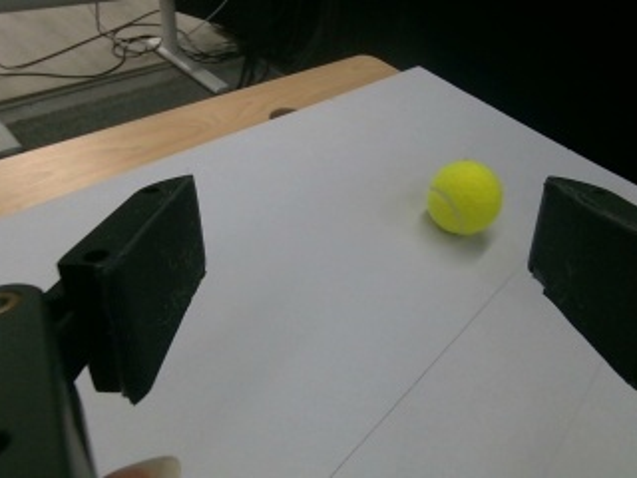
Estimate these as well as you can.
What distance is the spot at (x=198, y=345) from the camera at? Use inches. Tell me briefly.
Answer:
From where the picture was taken, the spot at (x=198, y=345) is about 11.1 in away.
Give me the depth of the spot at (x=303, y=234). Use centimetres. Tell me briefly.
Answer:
In camera coordinates, the spot at (x=303, y=234) has a depth of 36.9 cm.
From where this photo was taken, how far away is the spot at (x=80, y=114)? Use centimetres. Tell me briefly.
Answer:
From the lens, the spot at (x=80, y=114) is about 160.9 cm away.
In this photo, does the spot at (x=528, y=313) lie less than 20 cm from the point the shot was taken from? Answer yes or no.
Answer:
no
